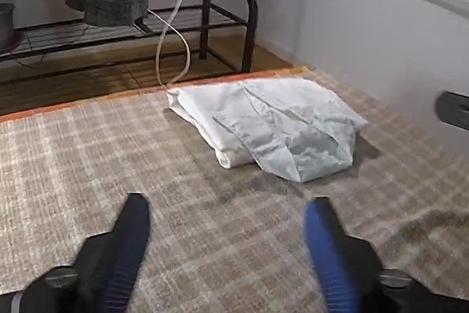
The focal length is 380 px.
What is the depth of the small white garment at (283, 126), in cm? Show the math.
Physical span ≈ 28.6 cm
Edge pixels: (169, 104), (354, 141)
Span in pixels = sqrt((354 - 169)^2 + (141 - 104)^2) = 189 px
Depth = focal length * physical span / span in pixels = 380 * 28.6 / 189 = 57.5 cm
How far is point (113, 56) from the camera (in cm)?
150.6
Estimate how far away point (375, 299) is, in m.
0.072
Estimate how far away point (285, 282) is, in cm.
33.5
